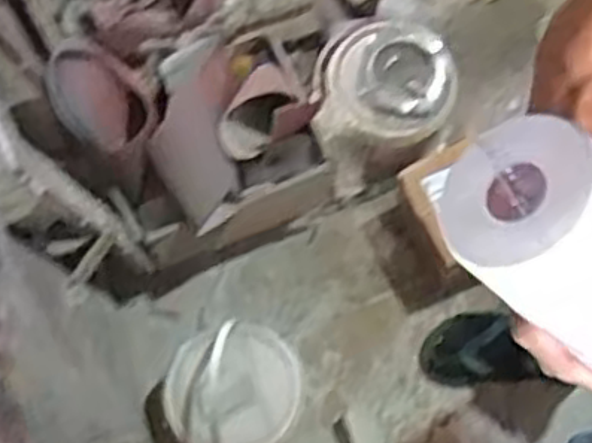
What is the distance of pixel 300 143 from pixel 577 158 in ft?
3.163

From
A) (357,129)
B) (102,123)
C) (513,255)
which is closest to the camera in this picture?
(513,255)

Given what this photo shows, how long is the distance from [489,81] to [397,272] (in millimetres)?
357

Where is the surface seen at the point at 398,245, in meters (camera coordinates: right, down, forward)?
(0.158, 0.037, 1.433)

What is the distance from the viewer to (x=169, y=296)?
4.599 ft

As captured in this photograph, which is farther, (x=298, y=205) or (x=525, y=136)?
(x=298, y=205)

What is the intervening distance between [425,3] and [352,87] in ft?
0.967

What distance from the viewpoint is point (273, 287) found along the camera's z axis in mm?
1408

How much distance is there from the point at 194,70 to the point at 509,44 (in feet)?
1.767

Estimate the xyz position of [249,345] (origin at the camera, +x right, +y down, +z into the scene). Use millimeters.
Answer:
(-60, 162, 1228)

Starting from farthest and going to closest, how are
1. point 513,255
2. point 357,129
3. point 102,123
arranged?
point 357,129 → point 102,123 → point 513,255

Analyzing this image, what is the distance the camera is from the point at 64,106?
121.3 centimetres

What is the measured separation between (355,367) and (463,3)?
25.23 inches

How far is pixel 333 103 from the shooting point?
1.324 meters

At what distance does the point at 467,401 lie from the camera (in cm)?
135.9

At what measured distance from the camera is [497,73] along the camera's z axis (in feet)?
4.978

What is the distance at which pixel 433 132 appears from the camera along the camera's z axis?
1.367 meters

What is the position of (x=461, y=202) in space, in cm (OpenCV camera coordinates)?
(6.1, -0.7, 34.4)

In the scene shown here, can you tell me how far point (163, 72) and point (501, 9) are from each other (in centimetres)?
59.8

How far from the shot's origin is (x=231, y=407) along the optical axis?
121.1 cm

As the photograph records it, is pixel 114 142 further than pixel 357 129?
No

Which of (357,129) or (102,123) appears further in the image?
(357,129)

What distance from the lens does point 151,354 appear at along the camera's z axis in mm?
1361
